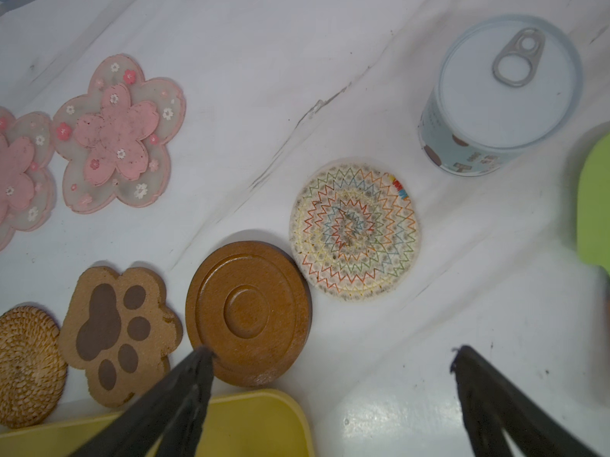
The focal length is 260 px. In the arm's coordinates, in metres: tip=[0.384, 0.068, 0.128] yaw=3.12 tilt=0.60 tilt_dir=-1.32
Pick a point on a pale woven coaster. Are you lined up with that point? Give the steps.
Pale woven coaster: at (354, 238)
Where the gripper would land if lowered vertically: (353, 299)
Offset right in the picture ≈ 0.002 m
Offset up in the picture ≈ 0.044 m
Picture right, in the arm's axes = (cos(yaw), sin(yaw)) = (cos(3.12), sin(3.12)) = (-1.000, 0.022)
Picture up, in the arm's axes = (-sin(yaw), cos(yaw)) = (-0.022, -1.000)
Move = offset right × picture right + offset up × picture up = 0.002 × (-1.000, 0.022) + 0.044 × (-0.022, -1.000) = (-0.003, -0.044) m
Target = tip + move = (0.384, 0.068) + (-0.003, -0.044) = (0.381, 0.024) m
Length of the move = √((-0.003)² + (-0.044)²) = 0.044 m
Lined up (within 0.02 m)? 0.044 ≥ 0.02, so no
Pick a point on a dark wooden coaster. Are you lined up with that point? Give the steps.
Dark wooden coaster: at (249, 302)
Where the gripper would land if lowered vertically: (353, 299)
Offset right in the picture ≈ -0.087 m
Offset up in the picture ≈ -0.005 m
Picture right, in the arm's axes = (cos(yaw), sin(yaw)) = (cos(3.12), sin(3.12)) = (-1.000, 0.022)
Picture up, in the arm's axes = (-sin(yaw), cos(yaw)) = (-0.022, -1.000)
Move = offset right × picture right + offset up × picture up = -0.087 × (-1.000, 0.022) + (-0.005) × (-0.022, -1.000) = (0.087, 0.003) m
Target = tip + move = (0.384, 0.068) + (0.087, 0.003) = (0.471, 0.071) m
Length of the move = √(0.087² + 0.003²) = 0.087 m
Lined up (within 0.02 m)? 0.087 ≥ 0.02, so no
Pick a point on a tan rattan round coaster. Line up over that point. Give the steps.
Tan rattan round coaster: at (36, 363)
Where the gripper would land if lowered vertically: (353, 299)
Offset right in the picture ≈ -0.308 m
Offset up in the picture ≈ -0.068 m
Picture right, in the arm's axes = (cos(yaw), sin(yaw)) = (cos(3.12), sin(3.12)) = (-1.000, 0.022)
Picture up, in the arm's axes = (-sin(yaw), cos(yaw)) = (-0.022, -1.000)
Move = offset right × picture right + offset up × picture up = -0.308 × (-1.000, 0.022) + (-0.068) × (-0.022, -1.000) = (0.309, 0.061) m
Target = tip + move = (0.384, 0.068) + (0.309, 0.061) = (0.693, 0.129) m
Length of the move = √(0.309² + 0.061²) = 0.315 m
Lined up before the move (within 0.02 m)? 0.315 ≥ 0.02, so no
